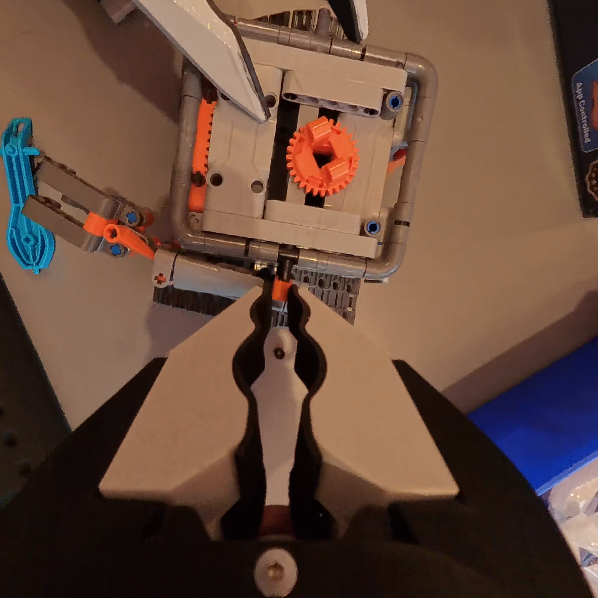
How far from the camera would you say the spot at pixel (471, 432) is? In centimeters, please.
It's about 7.5 centimeters away.
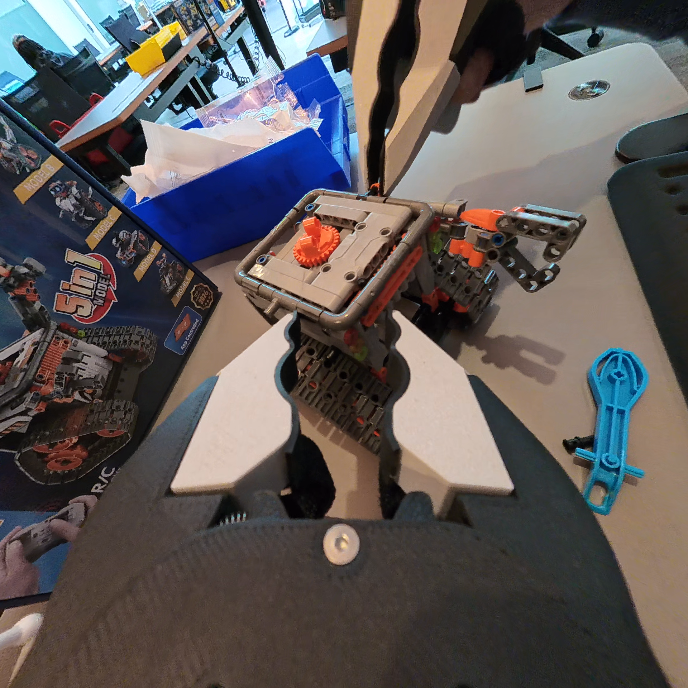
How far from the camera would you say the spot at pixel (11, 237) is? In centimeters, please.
It's about 20.9 centimeters away.
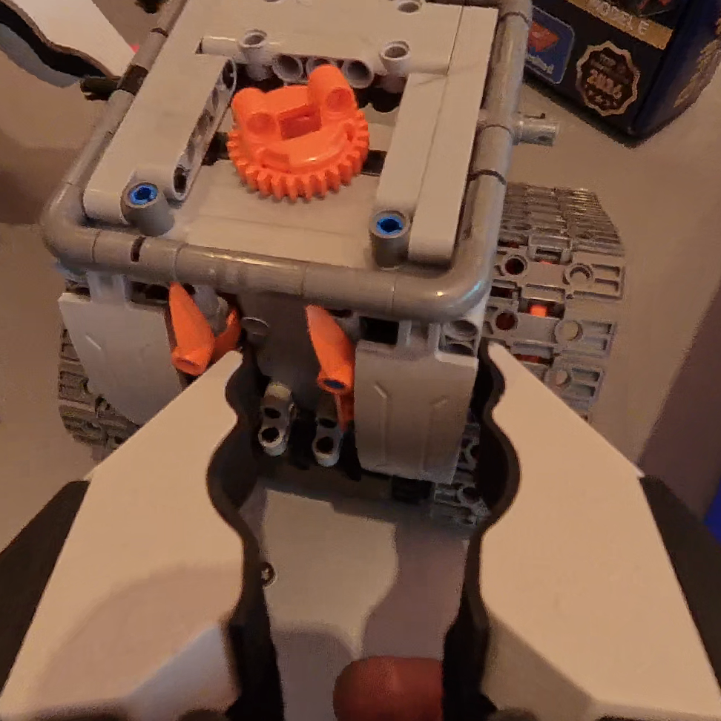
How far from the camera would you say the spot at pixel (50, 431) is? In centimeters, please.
It's about 22.0 centimeters away.
